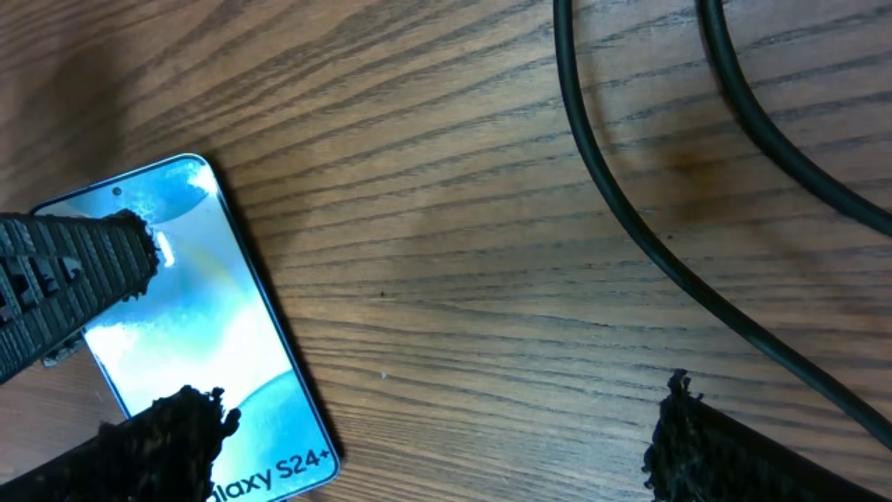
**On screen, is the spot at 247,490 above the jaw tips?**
No.

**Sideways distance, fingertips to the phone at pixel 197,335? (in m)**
0.102 meters left, approximately.

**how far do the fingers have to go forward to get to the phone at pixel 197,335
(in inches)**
Approx. 3.2 inches.

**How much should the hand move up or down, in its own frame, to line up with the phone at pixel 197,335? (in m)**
Move 0.039 meters down.

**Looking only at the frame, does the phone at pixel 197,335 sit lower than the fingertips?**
No.

